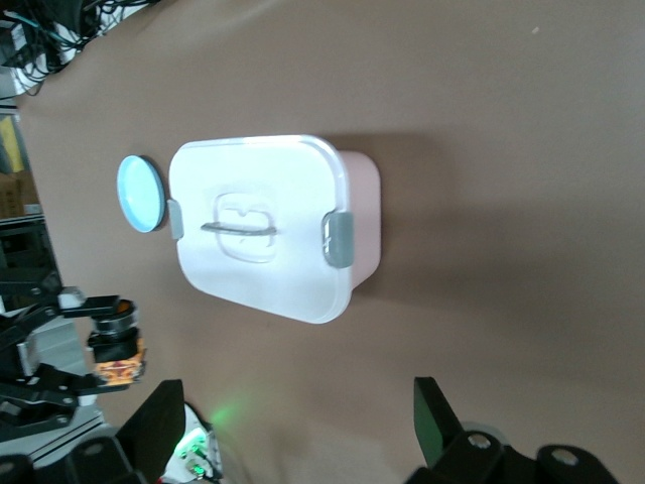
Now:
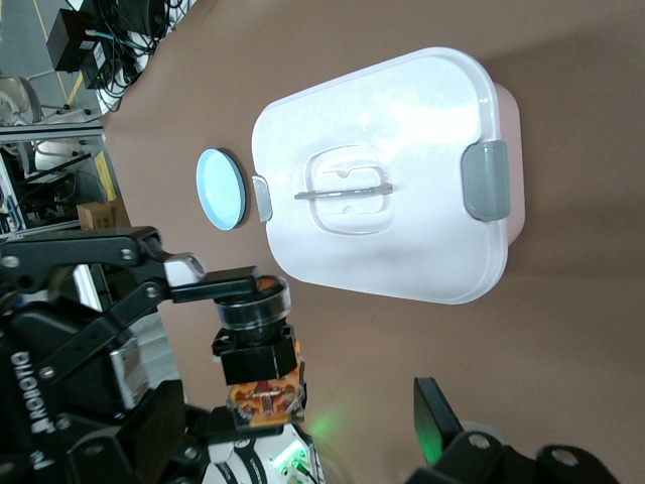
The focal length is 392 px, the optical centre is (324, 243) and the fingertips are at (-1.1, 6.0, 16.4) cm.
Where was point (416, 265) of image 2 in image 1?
[289, 292]
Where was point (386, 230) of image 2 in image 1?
[270, 262]
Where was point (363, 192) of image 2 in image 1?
[253, 233]
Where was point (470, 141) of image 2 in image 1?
[328, 210]
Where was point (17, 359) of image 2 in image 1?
out of view
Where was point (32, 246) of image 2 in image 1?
out of view
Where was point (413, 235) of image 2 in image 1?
[289, 269]
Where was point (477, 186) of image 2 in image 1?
[331, 243]
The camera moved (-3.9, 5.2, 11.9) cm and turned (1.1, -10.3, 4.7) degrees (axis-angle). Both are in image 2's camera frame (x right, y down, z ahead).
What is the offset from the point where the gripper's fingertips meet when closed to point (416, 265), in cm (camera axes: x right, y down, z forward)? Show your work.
Same point in image 1: (289, 292)
Lens distortion: small
Corrected for the turn = (289, 292) rotated by (-1.1, 10.3, -4.7) degrees = (364, 300)
Disparity in x = 364 - 416 = -52 px
Pixels from centre = 364 - 324 = 40 px
Depth = (focal length · move right - pixels from centre · move ahead) / disparity = (392 · (-3.9) - 40 · 11.9) / (-52) = (-1528.8 - 476) / (-52) = -2004.8 / (-52) = 38.6 cm
Right of the camera = (x - centre x) · depth / focal length = (416 - 324) · 38.6 / 392 = 9.1 cm
Down from the camera = (y - centre y) · depth / focal length = (265 - 243) · 38.6 / 392 = 2.2 cm
Offset = (right, down, depth) - fingertips = (9.1, 2.2, 38.6) - (-1.1, 6.0, 16.4) = (10.2, -3.8, 22.2) cm
If I closed now, would that point be between the fingertips? no
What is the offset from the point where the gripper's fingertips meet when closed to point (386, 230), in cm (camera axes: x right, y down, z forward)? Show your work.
Same point in image 1: (270, 262)
Lens distortion: small
Corrected for the turn = (270, 262) rotated by (-1.1, 10.3, -4.7) degrees = (343, 271)
Disparity in x = 343 - 386 = -43 px
Pixels from centre = 343 - 324 = 19 px
Depth = (focal length · move right - pixels from centre · move ahead) / disparity = (392 · (-3.9) - 19 · 11.9) / (-43) = (-1528.8 - 226.1) / (-43) = -1754.9 / (-43) = 40.8 cm
Right of the camera = (x - centre x) · depth / focal length = (386 - 324) · 40.8 / 392 = 6.5 cm
Down from the camera = (y - centre y) · depth / focal length = (230 - 243) · 40.8 / 392 = -1.4 cm
Offset = (right, down, depth) - fingertips = (6.5, -1.4, 40.8) - (-1.1, 6.0, 16.4) = (7.6, -7.4, 24.4) cm
If I closed now, would that point be between the fingertips? no
